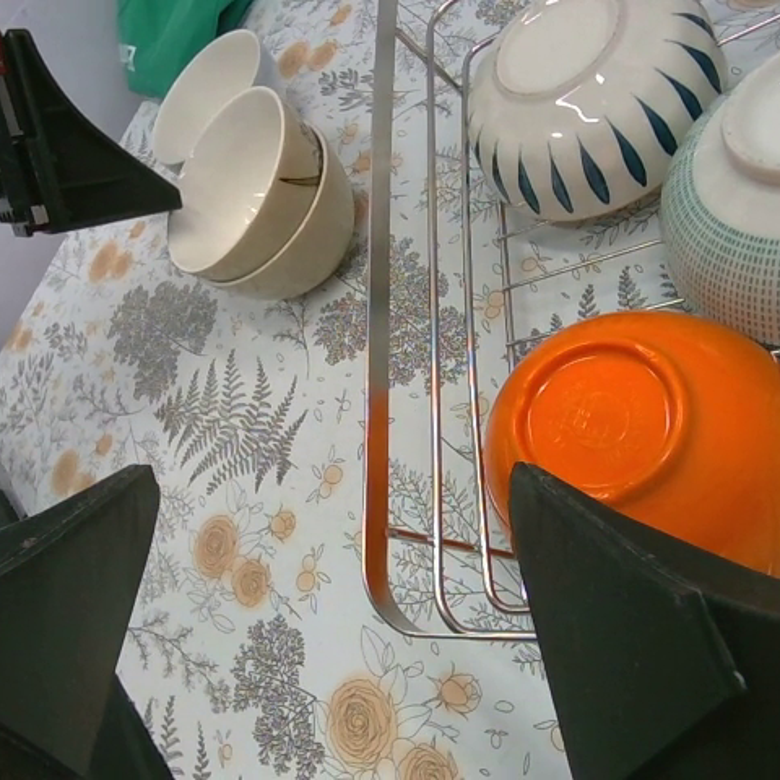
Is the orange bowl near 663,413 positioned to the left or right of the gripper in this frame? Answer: right
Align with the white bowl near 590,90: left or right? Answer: right
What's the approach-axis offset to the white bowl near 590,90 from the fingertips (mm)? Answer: 173
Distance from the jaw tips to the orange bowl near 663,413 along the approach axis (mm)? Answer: 37
